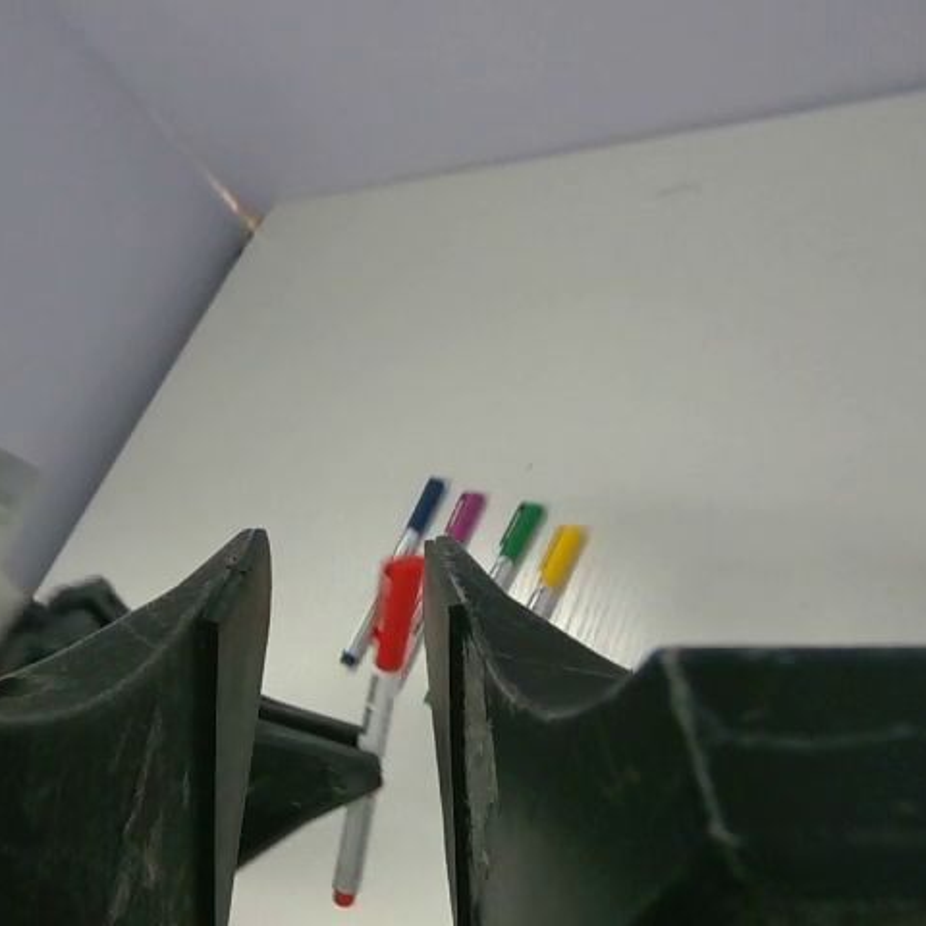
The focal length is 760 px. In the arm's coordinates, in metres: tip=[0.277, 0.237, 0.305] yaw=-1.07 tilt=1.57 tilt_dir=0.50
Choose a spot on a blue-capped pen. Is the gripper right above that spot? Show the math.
Blue-capped pen: pixel (355, 647)
Spot straight below the gripper: (706, 845)
Error right in the picture ≈ -0.184 m
Error up in the picture ≈ 0.138 m
Picture right, in the arm's axes = (cos(yaw), sin(yaw)) = (cos(-1.07), sin(-1.07)) = (0.480, -0.877)
Picture up, in the arm's axes = (-sin(yaw), cos(yaw)) = (0.877, 0.480)
Move = error right · picture right + error up · picture up = -0.184 · (0.480, -0.877) + 0.138 · (0.877, 0.480) = (0.033, 0.228) m
Target = tip + move = (0.277, 0.237) + (0.033, 0.228) = (0.310, 0.465) m
Length of the move = √(0.033² + 0.228²) = 0.230 m
Lined up (within 0.02 m)? 0.230 ≥ 0.02, so no
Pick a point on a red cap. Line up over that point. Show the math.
Red cap: pixel (404, 573)
Spot straight below the gripper: (706, 845)
Error right in the picture ≈ -0.042 m
Error up in the picture ≈ 0.051 m
Picture right, in the arm's axes = (cos(yaw), sin(yaw)) = (cos(-1.07), sin(-1.07)) = (0.480, -0.877)
Picture up, in the arm's axes = (-sin(yaw), cos(yaw)) = (0.877, 0.480)
Move = error right · picture right + error up · picture up = -0.042 · (0.480, -0.877) + 0.051 · (0.877, 0.480) = (0.025, 0.061) m
Target = tip + move = (0.277, 0.237) + (0.025, 0.061) = (0.302, 0.298) m
Length of the move = √(0.025² + 0.061²) = 0.066 m
Lined up before the move (within 0.02 m)? 0.066 ≥ 0.02, so no
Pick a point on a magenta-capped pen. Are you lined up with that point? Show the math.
Magenta-capped pen: pixel (467, 510)
Spot straight below the gripper: (706, 845)
Error right in the picture ≈ -0.096 m
Error up in the picture ≈ 0.213 m
Picture right, in the arm's axes = (cos(yaw), sin(yaw)) = (cos(-1.07), sin(-1.07)) = (0.480, -0.877)
Picture up, in the arm's axes = (-sin(yaw), cos(yaw)) = (0.877, 0.480)
Move = error right · picture right + error up · picture up = -0.096 · (0.480, -0.877) + 0.213 · (0.877, 0.480) = (0.141, 0.186) m
Target = tip + move = (0.277, 0.237) + (0.141, 0.186) = (0.418, 0.423) m
Length of the move = √(0.141² + 0.186²) = 0.233 m
Lined up (within 0.02 m)? 0.233 ≥ 0.02, so no
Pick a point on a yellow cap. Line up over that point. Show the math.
Yellow cap: pixel (566, 544)
Spot straight below the gripper: (706, 845)
Error right in the picture ≈ -0.036 m
Error up in the picture ≈ 0.167 m
Picture right, in the arm's axes = (cos(yaw), sin(yaw)) = (cos(-1.07), sin(-1.07)) = (0.480, -0.877)
Picture up, in the arm's axes = (-sin(yaw), cos(yaw)) = (0.877, 0.480)
Move = error right · picture right + error up · picture up = -0.036 · (0.480, -0.877) + 0.167 · (0.877, 0.480) = (0.129, 0.112) m
Target = tip + move = (0.277, 0.237) + (0.129, 0.112) = (0.406, 0.349) m
Length of the move = √(0.129² + 0.112²) = 0.171 m
Lined up before the move (within 0.02 m)? 0.171 ≥ 0.02, so no
